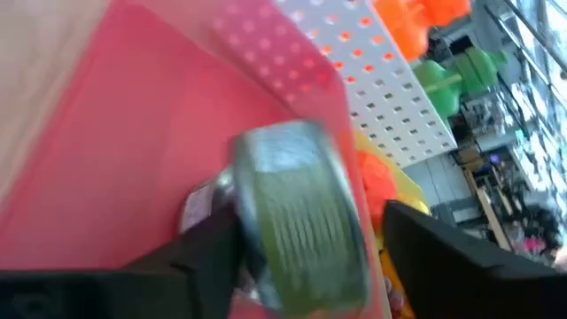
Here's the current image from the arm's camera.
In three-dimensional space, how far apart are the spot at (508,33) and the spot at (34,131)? 472.9 centimetres.
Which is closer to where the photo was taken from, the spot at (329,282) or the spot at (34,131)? The spot at (329,282).
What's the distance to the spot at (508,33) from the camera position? 353.2 centimetres.
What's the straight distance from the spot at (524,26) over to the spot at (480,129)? 131.1 centimetres.
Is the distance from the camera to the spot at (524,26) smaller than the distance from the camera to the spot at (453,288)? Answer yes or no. No.
